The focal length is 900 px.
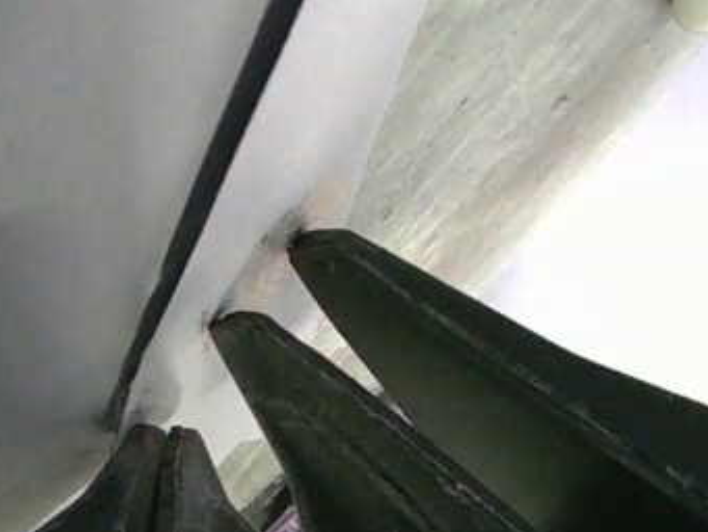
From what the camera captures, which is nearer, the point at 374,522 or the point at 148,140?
the point at 148,140

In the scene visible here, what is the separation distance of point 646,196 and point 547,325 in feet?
0.453

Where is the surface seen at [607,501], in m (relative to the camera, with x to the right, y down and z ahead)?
(0.035, 0.033, 0.132)

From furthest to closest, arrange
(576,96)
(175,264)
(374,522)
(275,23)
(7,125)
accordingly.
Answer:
(576,96)
(374,522)
(175,264)
(275,23)
(7,125)

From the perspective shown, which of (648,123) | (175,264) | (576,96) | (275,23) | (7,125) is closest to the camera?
(7,125)

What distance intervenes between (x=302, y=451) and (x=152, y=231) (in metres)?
0.052

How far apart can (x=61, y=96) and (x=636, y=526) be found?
0.340ft

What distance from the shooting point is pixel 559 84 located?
0.850 ft

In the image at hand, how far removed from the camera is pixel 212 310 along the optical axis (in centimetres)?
13.0

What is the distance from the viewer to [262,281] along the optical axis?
0.457 ft

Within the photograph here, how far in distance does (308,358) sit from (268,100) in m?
0.044

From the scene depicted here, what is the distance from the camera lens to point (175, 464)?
0.116 meters

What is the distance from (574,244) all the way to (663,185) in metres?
0.084

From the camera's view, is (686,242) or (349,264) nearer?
(349,264)

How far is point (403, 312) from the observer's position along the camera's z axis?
0.133 meters

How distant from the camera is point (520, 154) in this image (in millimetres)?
301

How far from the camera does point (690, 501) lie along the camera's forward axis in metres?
0.120

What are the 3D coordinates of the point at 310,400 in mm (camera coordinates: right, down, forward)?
(-6, 19, 125)

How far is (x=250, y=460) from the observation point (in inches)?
11.61

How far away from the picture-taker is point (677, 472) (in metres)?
0.122

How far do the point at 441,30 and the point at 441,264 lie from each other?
0.211 metres

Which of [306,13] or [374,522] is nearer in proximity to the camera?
[306,13]

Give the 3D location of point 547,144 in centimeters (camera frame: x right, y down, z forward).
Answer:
(6.7, -4.2, 34.0)
